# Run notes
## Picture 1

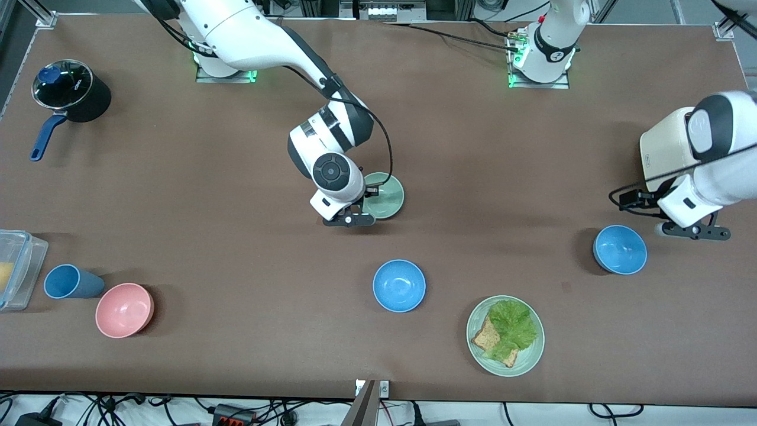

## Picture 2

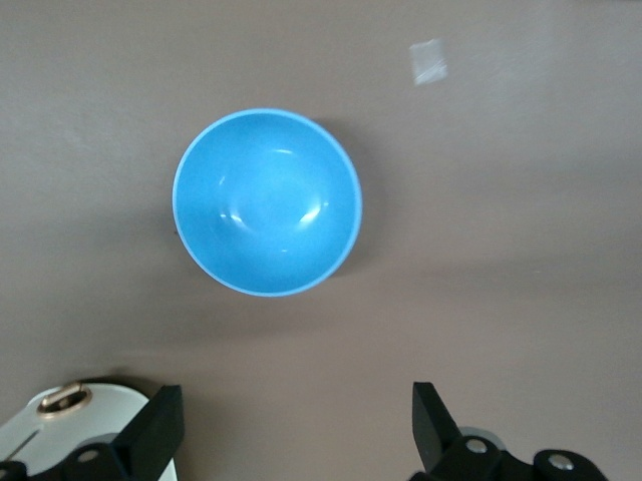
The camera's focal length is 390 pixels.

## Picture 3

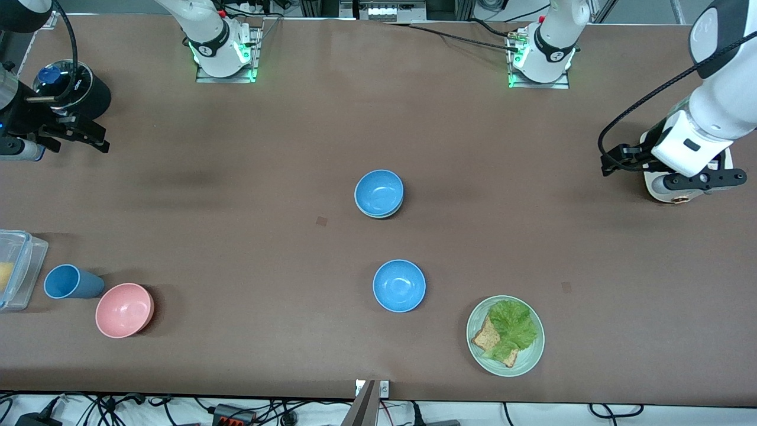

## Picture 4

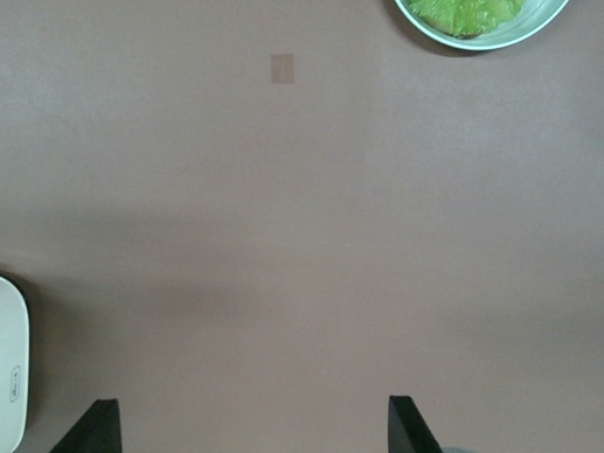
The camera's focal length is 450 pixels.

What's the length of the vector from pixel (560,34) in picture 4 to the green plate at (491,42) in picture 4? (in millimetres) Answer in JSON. {"result_mm": 83}
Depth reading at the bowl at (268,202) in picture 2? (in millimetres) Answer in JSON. {"result_mm": 322}
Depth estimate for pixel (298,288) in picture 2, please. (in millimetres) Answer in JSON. {"result_mm": 290}
